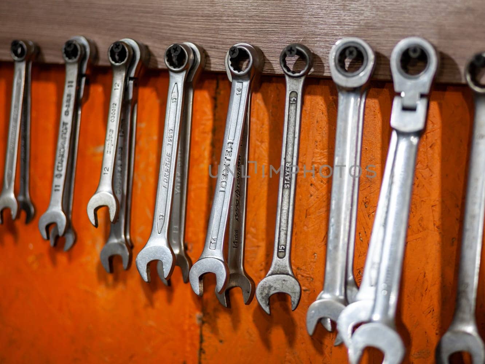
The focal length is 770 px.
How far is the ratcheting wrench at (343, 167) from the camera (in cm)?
52.6
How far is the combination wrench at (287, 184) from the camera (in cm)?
54.0
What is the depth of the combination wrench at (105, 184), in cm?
56.8
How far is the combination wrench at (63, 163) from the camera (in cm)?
58.6
